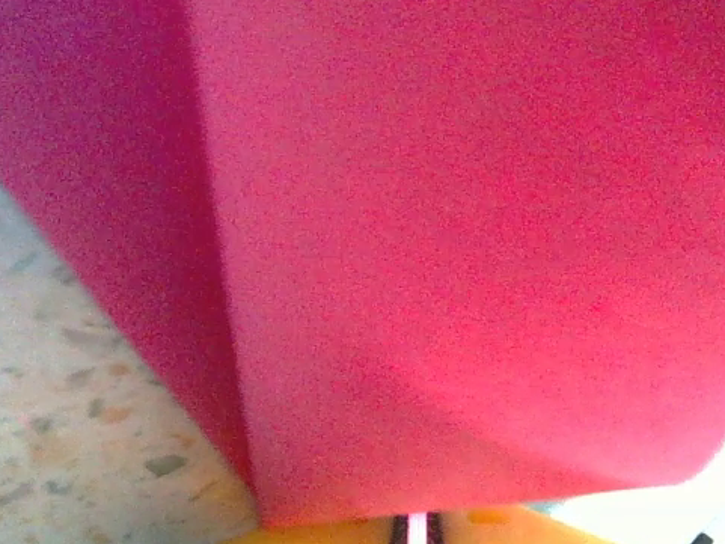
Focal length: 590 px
[request] At what distance from the camera does the surface at x=193, y=41 appear (cm)?
[reply] 3.9 cm
[request] what depth is the surface at x=149, y=26 at
Use cm.
[reply] 3.8 cm
[request] Tell me the distance from the viewpoint to the surface at x=498, y=457. Use cm.
[reply] 6.8 cm
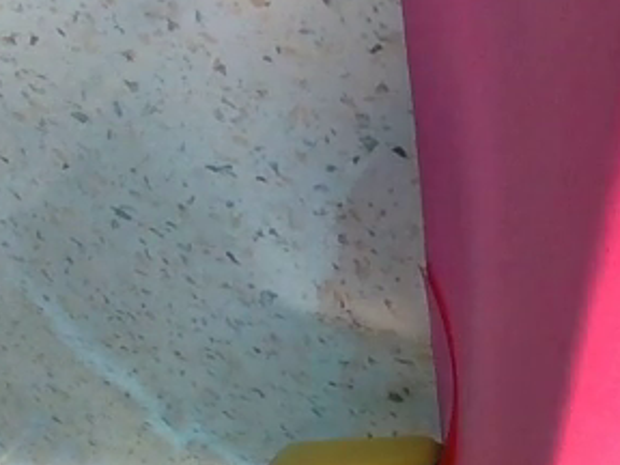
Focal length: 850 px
[request] At what distance from the camera does the surface at x=399, y=235 appear (cm)?
[reply] 15.2 cm
[request] what depth is the surface at x=373, y=455 at
Use cm.
[reply] 17.0 cm
[request] Tell me the distance from the viewpoint to the surface at x=192, y=463. Use cm.
[reply] 28.5 cm
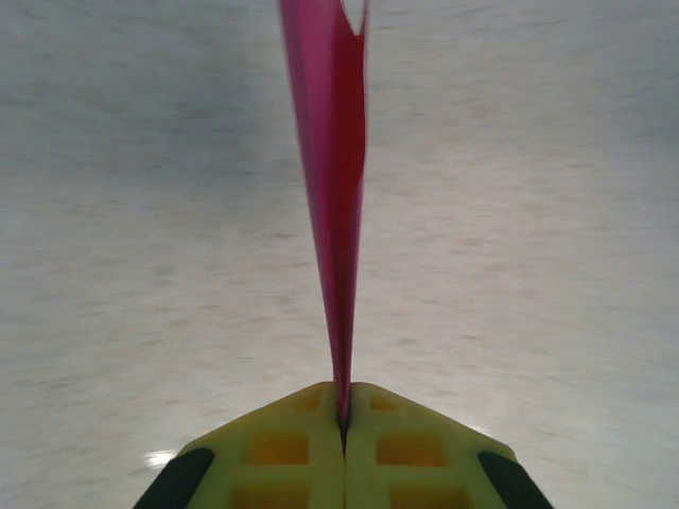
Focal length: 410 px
[request] At what distance from the camera does the surface at x=401, y=451 appear (cm)?
[reply] 7.1 cm
[request] what depth is the surface at x=512, y=72 at
Use cm.
[reply] 24.0 cm
[request] Tell me the distance from the viewpoint to the surface at x=451, y=229. Use cm.
[reply] 23.6 cm
